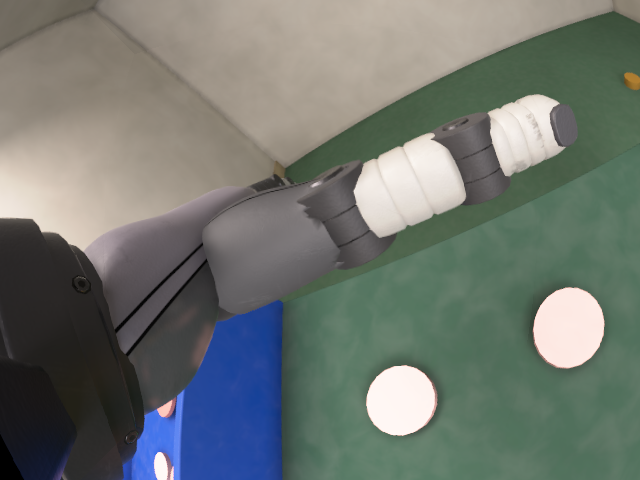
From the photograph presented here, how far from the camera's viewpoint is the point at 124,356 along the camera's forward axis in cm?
3.9

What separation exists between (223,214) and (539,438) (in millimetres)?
350

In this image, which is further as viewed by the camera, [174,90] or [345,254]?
[174,90]

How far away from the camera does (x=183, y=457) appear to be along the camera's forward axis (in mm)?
226

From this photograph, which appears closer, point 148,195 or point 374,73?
point 148,195

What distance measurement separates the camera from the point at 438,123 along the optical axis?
1.529m

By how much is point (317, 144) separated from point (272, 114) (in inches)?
18.55

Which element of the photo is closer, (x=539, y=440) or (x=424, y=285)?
(x=539, y=440)

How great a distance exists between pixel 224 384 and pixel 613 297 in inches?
20.00

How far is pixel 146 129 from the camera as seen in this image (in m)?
1.278

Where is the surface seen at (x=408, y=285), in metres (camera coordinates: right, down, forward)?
(0.125, 0.064, 0.371)

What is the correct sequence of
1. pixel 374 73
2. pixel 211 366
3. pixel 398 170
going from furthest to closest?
pixel 374 73
pixel 211 366
pixel 398 170

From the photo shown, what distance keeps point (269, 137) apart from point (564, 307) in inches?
89.92

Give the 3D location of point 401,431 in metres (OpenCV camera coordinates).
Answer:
(0.096, 0.226, 0.260)

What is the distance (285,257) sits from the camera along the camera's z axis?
0.206 ft

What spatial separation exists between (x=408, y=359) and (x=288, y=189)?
0.323m

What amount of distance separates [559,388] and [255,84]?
7.218 ft

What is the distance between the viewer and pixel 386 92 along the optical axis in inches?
73.57

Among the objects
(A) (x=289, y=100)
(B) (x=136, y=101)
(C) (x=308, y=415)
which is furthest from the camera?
(A) (x=289, y=100)

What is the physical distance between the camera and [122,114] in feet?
3.766

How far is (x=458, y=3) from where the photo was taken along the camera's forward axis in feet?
4.038

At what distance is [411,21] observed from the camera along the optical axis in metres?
1.397

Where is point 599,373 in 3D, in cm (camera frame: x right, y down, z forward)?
(29.8, 14.2, 15.7)
